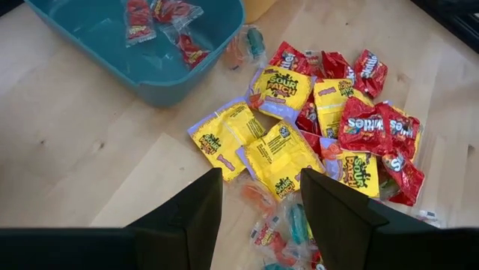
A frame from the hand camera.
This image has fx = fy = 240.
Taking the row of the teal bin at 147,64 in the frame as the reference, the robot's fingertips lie below it.
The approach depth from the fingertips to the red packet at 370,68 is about 29.1 centimetres.
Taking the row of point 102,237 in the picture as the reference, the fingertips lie above it.
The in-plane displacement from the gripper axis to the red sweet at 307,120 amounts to 7.0 centimetres right and 2.7 centimetres down.
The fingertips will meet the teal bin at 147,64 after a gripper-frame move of 12.1 centimetres left, 3.9 centimetres up and 19.6 centimetres forward.
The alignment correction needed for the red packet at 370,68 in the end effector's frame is 18.7 centimetres right and 2.8 centimetres up.
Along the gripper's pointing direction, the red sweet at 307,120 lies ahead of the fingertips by 19.4 centimetres.
